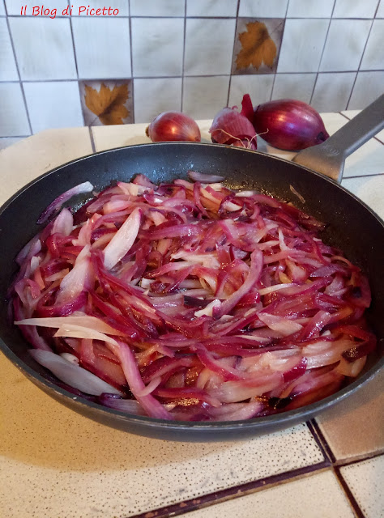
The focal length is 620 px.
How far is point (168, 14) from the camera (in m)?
0.862
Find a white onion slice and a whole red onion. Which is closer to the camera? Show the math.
White onion slice: at (72, 374), depth ≈ 40.6 cm
Whole red onion: at (289, 125), depth ≈ 65.1 cm
Compare the depths: 40.6 < 65.1
Answer: white onion slice
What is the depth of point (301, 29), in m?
0.943
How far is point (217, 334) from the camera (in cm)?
43.2
